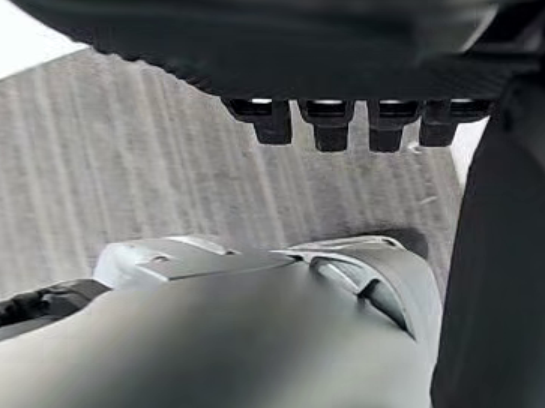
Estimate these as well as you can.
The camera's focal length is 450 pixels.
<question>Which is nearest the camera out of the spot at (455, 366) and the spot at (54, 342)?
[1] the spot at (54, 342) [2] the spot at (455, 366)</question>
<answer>2</answer>
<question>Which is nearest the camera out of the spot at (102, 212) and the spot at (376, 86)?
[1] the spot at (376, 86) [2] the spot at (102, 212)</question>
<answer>1</answer>
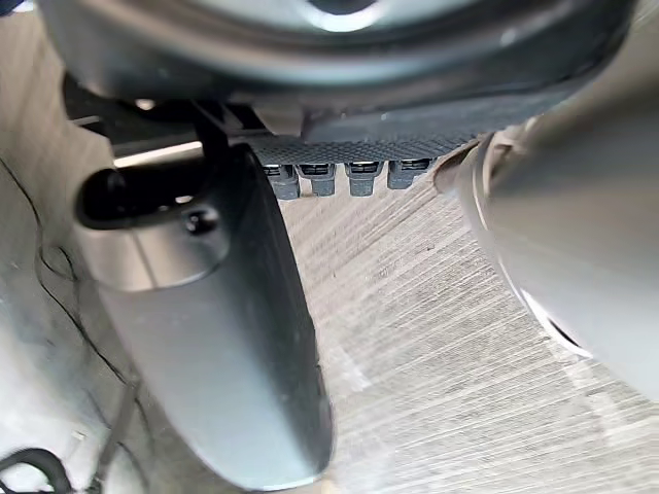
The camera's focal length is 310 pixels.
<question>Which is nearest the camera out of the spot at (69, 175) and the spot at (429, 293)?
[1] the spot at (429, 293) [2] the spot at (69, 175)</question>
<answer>1</answer>
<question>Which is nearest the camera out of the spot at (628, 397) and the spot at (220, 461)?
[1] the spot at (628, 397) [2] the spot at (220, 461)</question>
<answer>2</answer>
